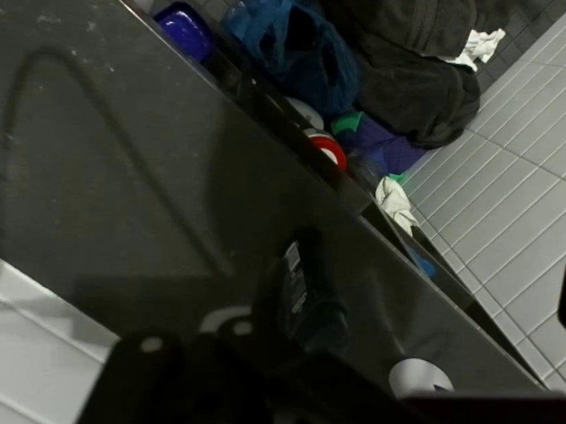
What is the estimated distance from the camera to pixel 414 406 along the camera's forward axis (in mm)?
86

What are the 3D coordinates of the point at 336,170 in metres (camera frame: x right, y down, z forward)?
(0.077, -0.059, 0.707)

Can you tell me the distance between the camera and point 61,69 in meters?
0.356

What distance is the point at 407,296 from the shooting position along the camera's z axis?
44.1 cm

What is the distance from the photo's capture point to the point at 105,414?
0.089m

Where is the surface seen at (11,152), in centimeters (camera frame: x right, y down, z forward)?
(-19.1, -4.2, 37.6)

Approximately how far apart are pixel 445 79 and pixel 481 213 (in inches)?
16.35

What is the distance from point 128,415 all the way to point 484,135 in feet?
4.016

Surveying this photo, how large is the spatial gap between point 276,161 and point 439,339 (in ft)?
0.774

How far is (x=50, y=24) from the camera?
0.346 m

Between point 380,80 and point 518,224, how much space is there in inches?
20.77

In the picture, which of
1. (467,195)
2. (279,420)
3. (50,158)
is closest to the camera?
(279,420)

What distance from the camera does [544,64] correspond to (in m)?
1.185

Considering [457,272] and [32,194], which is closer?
[32,194]

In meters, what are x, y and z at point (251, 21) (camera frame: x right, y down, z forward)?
(-0.065, -0.410, 1.091)

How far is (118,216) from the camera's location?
0.398 meters

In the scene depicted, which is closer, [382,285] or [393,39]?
[382,285]

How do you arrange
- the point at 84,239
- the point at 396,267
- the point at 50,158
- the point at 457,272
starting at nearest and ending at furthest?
the point at 50,158 → the point at 84,239 → the point at 396,267 → the point at 457,272

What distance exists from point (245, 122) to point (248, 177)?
0.140 ft

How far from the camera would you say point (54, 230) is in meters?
0.400

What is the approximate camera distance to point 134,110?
1.208 feet

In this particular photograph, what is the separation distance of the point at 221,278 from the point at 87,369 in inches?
4.75
